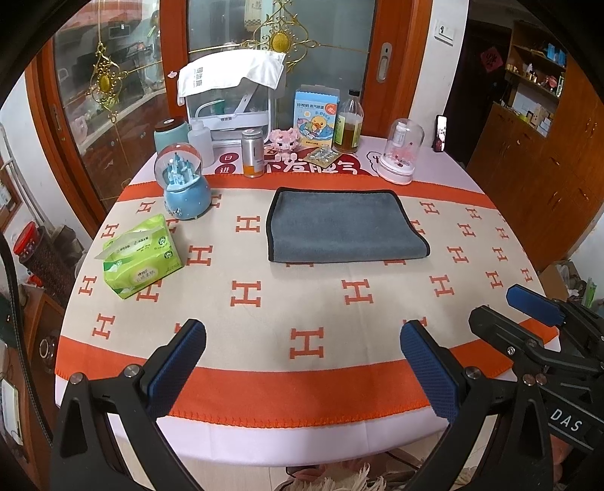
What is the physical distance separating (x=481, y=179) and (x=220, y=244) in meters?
2.408

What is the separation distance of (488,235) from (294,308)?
0.554 meters

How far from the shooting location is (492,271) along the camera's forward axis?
401 millimetres

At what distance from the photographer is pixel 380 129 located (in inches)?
29.94

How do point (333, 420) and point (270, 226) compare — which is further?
point (270, 226)

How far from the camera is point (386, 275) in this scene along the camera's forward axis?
0.380 meters

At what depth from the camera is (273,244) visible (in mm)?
365

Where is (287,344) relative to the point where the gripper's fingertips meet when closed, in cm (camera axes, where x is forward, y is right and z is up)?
(17.0, -1.7, -8.6)

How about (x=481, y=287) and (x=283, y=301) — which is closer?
(x=283, y=301)

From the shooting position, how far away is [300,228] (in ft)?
1.374

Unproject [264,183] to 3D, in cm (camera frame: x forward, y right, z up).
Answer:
(51.7, -8.3, 16.9)

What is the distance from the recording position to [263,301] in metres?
0.339

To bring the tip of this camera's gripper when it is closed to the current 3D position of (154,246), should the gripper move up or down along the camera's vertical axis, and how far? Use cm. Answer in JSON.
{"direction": "up", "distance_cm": 5.0}

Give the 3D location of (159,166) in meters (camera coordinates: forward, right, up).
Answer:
(0.343, -0.256, 0.163)

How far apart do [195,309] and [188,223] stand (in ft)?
0.630

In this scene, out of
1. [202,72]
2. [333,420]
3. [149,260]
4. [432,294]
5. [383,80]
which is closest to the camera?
[333,420]

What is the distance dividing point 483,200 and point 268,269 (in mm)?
724

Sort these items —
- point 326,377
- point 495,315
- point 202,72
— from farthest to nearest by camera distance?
point 202,72 → point 326,377 → point 495,315

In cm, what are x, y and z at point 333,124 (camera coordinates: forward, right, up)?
(58.9, 9.6, 37.8)

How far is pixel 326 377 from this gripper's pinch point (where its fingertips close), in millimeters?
194

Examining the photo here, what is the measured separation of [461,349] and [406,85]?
32.36 inches

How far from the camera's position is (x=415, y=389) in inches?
10.29

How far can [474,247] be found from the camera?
0.441 metres

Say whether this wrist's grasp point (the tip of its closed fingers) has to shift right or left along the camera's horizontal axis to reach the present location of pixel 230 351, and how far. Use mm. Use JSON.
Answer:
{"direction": "left", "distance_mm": 95}

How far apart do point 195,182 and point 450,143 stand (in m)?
3.140

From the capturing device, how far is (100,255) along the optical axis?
268mm

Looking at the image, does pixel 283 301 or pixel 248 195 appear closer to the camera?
pixel 283 301
